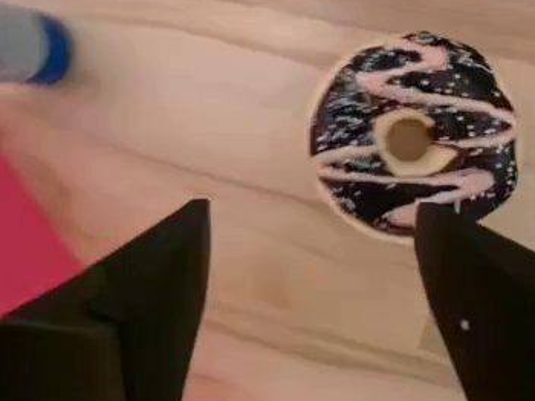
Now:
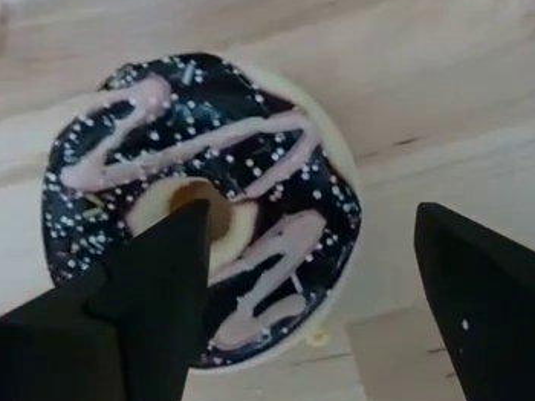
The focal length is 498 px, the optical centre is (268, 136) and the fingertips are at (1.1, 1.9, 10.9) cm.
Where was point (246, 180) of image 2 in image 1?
[461, 135]
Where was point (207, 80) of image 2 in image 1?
[472, 67]
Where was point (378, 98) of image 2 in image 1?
out of view
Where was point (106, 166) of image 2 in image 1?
[386, 83]
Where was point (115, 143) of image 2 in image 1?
[399, 73]
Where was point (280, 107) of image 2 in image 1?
[505, 106]
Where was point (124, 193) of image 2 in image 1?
[386, 104]
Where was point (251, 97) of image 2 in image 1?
[492, 91]
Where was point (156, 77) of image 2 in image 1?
[444, 49]
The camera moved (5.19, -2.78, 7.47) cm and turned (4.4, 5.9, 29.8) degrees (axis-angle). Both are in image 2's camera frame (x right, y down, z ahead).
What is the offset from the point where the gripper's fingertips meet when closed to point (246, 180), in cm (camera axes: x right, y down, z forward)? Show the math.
In image 1: (461, 135)
Lens distortion: small
Without the rotation = (461, 135) rotated by (-4.4, -5.9, -29.8) degrees = (390, 91)
Parallax in x = 390 - 246 = 144 px
Pixels from centre = 390 - 268 = 122 px
Depth = (focal length * move right - pixels from centre * move ahead) / parallax = (498 * 5.19 - 122 * 7.47) / 144 = (2584.62 - 911.34) / 144 = 1673.28 / 144 = 11.6 cm
Right of the camera = (x - centre x) * depth / focal length = (246 - 268) * 11.6 / 498 = -0.5 cm
Down from the camera = (y - centre y) * depth / focal length = (180 - 136) * 11.6 / 498 = 1.0 cm
From the fingertips = (right, down, depth) - fingertips = (-0.5, 1.0, 11.6) - (1.1, 1.9, 10.9) = (-1.6, -0.9, 0.7) cm
Would closing now pinch that exact spot? maybe
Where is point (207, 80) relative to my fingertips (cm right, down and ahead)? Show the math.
In image 1: (472, 67)
Lens distortion: small
Without the rotation = (472, 67) rotated by (-4.4, -5.9, -29.8) degrees = (366, 30)
Parallax in x = 366 - 207 = 159 px
Pixels from centre = 366 - 268 = 98 px
Depth = (focal length * move right - pixels from centre * move ahead) / parallax = (498 * 5.19 - 98 * 7.47) / 159 = (2584.62 - 732.06) / 159 = 1852.56 / 159 = 11.7 cm
Right of the camera = (x - centre x) * depth / focal length = (207 - 268) * 11.7 / 498 = -1.4 cm
Down from the camera = (y - centre y) * depth / focal length = (80 - 136) * 11.7 / 498 = -1.3 cm
From the fingertips = (right, down, depth) - fingertips = (-1.4, -1.3, 11.7) - (1.1, 1.9, 10.9) = (-2.5, -3.2, 0.8) cm
Would closing now pinch that exact spot? no
